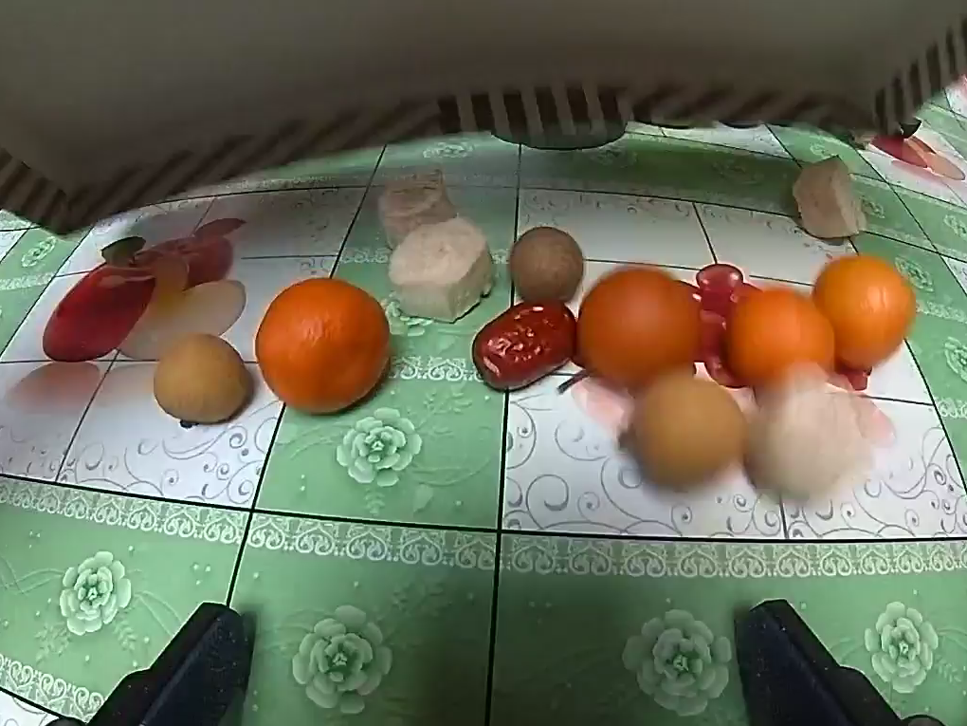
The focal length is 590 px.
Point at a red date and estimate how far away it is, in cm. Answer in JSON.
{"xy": [529, 340], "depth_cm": 14.0}
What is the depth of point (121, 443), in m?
0.139
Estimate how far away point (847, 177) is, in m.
0.185
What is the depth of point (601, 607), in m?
0.116
